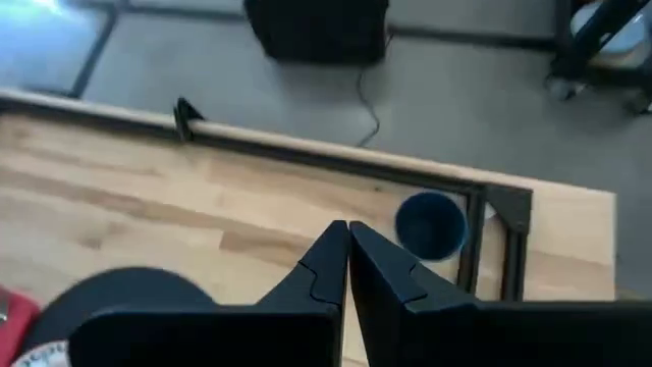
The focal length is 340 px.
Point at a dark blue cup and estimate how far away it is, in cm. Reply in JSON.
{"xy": [431, 220], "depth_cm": 45.1}
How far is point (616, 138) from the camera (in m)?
1.22
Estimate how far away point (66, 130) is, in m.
0.59
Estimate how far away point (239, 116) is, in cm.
145.7
